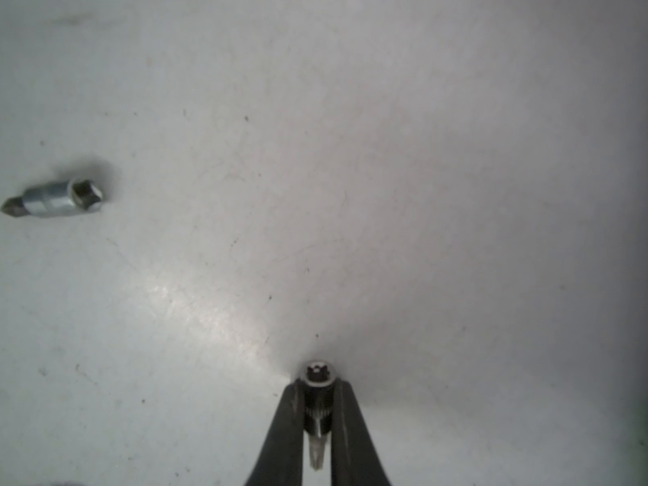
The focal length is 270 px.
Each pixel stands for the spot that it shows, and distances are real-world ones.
<question>Please determine how far apart the spot at (253, 32) and the spot at (15, 63) are.</question>
<answer>0.069 m</answer>
<question>Say the depth of the spot at (491, 101).</question>
<answer>0.073 m</answer>
<question>Between the spot at (438, 52) and the spot at (504, 46), how far is it?</question>
<answer>0.016 m</answer>
<question>How far does the camera sit from the spot at (438, 52)?</question>
<answer>0.071 m</answer>
<question>Estimate how far from the lens the spot at (482, 423) is.</question>
<answer>0.095 m</answer>
